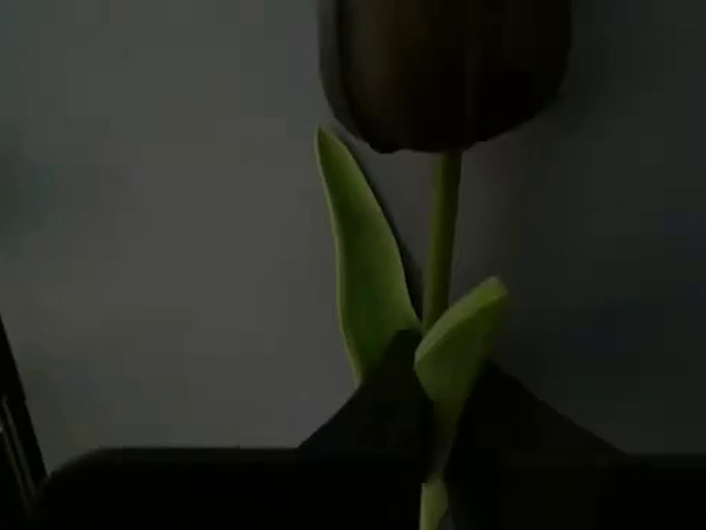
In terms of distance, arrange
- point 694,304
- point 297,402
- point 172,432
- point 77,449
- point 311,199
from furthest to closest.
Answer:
point 77,449 → point 172,432 → point 297,402 → point 311,199 → point 694,304

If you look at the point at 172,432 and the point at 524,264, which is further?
the point at 172,432

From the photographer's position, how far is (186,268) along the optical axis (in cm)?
17.5

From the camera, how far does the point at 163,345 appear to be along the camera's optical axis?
0.20m

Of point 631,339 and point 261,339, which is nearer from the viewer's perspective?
point 631,339

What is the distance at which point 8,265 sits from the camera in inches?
13.33

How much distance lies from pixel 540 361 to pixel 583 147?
1.63 inches

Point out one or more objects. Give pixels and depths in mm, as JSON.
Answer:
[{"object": "green leaves", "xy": [447, 346], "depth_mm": 82}]

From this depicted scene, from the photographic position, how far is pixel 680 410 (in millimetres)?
76

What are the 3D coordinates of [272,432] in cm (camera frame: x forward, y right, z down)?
(16.8, -2.8, 5.8)

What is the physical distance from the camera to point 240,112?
13.2cm

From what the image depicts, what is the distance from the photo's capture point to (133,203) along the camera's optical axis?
7.45 inches

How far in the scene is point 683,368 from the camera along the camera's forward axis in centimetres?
7.4

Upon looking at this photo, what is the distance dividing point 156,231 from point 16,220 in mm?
172

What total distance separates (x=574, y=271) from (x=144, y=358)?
0.20 metres

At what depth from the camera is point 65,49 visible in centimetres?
19.3

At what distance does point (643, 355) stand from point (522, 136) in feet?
0.14

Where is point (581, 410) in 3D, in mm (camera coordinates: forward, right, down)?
(88, 44, 28)
